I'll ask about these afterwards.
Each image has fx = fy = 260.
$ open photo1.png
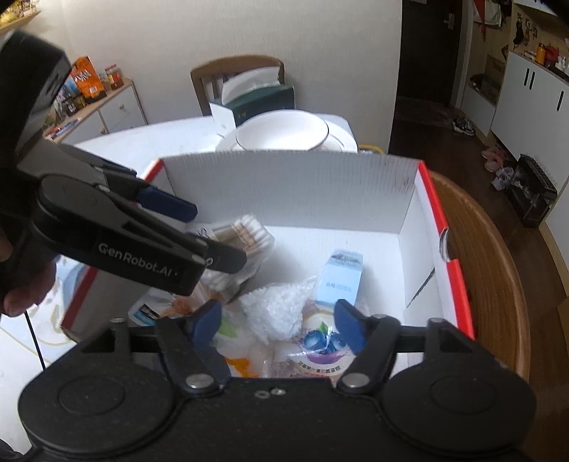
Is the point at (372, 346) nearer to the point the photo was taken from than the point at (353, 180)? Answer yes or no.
yes
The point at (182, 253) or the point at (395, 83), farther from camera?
the point at (395, 83)
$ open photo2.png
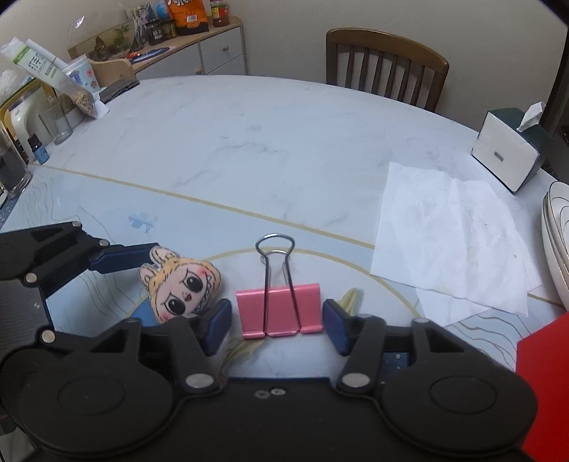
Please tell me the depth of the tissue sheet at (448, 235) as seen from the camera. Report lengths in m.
around 0.203 meters
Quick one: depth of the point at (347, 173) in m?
around 0.255 meters
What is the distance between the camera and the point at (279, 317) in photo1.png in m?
around 0.193 meters
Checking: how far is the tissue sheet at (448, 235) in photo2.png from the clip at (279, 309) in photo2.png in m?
around 0.165 meters
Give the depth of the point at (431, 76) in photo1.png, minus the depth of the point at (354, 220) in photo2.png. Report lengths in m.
1.813 meters
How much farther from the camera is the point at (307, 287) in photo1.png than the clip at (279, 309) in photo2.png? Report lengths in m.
0.046 meters
